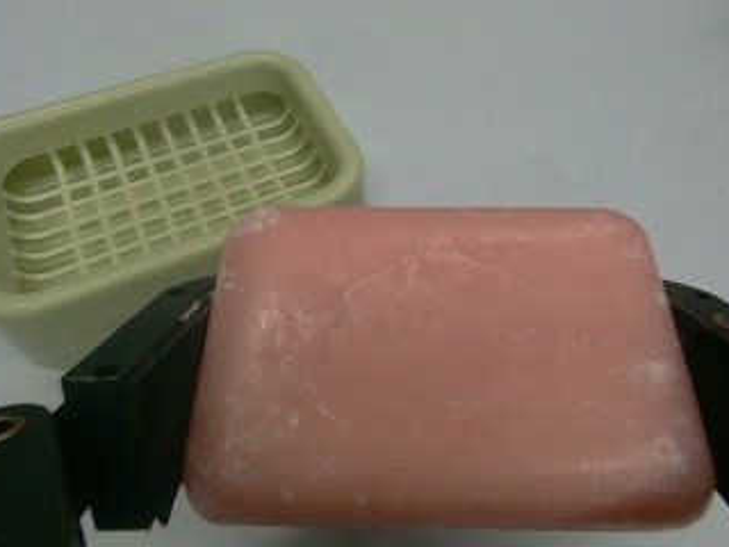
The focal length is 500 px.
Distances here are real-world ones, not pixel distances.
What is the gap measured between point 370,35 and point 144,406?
0.23 metres

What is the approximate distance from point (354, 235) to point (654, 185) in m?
0.17

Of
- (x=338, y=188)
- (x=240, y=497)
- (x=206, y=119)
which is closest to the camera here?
(x=240, y=497)

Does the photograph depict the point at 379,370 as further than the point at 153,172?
No

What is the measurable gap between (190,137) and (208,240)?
0.215 feet

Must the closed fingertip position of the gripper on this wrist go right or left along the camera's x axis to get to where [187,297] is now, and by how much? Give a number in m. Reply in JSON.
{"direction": "left", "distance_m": 0.044}

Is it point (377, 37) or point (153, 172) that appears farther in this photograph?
point (377, 37)

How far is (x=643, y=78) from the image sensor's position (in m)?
0.24

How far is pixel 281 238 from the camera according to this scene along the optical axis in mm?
83

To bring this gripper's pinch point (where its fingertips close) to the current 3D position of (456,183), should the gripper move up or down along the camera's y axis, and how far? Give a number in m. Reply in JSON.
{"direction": "up", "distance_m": 0.044}

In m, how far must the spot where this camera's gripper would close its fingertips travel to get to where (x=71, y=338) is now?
0.10

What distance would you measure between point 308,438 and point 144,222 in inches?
4.98

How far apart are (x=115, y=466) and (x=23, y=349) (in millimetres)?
110

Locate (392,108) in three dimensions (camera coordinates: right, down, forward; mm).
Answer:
(13, -74, 223)

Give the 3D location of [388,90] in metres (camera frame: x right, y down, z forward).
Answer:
(0.011, -0.085, 0.229)

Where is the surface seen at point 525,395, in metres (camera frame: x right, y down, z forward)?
(0.023, 0.017, 0.069)

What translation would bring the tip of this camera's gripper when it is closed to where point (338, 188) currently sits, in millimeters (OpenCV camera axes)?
(-21, -34, 42)

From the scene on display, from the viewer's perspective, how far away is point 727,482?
70 mm

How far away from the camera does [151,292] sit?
5.76 inches

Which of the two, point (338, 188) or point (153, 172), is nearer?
point (338, 188)

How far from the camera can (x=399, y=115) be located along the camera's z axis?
0.722ft

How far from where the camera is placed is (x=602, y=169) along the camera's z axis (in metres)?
0.20

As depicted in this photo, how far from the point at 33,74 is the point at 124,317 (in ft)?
0.52

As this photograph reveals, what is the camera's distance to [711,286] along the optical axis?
0.576ft

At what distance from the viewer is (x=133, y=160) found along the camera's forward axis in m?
0.18

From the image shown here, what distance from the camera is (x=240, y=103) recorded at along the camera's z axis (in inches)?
7.67

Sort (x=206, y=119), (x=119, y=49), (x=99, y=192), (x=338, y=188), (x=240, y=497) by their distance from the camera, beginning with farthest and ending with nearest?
(x=119, y=49) → (x=206, y=119) → (x=99, y=192) → (x=338, y=188) → (x=240, y=497)
